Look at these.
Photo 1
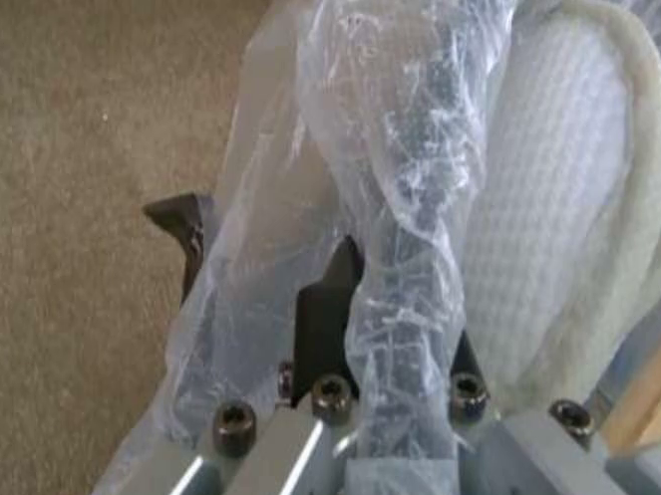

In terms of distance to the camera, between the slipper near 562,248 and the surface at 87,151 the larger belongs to the surface at 87,151.
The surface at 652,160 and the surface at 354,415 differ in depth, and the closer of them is the surface at 354,415.
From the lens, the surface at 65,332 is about 400 mm away.
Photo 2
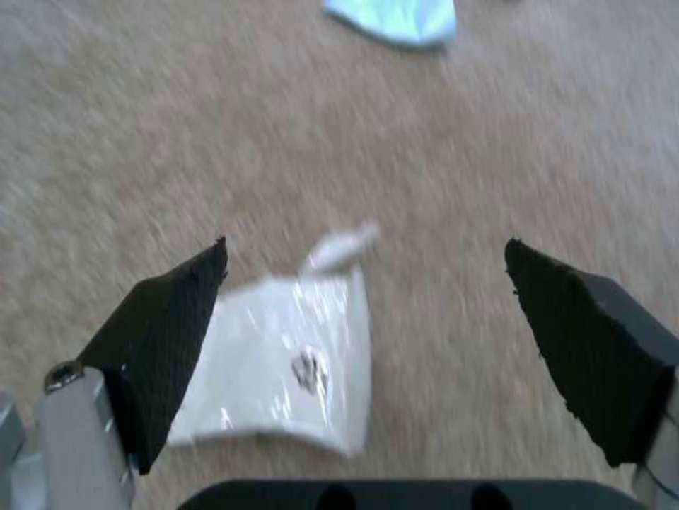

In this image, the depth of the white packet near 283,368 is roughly 141 mm.
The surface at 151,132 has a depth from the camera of 203 mm.
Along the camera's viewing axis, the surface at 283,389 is 137 mm out.
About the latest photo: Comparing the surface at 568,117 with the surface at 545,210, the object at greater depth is the surface at 568,117.
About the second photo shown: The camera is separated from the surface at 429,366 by 153 mm.
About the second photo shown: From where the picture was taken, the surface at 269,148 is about 210 mm away.
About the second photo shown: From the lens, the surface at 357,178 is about 207 mm away.
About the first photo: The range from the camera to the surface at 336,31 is 119 mm.
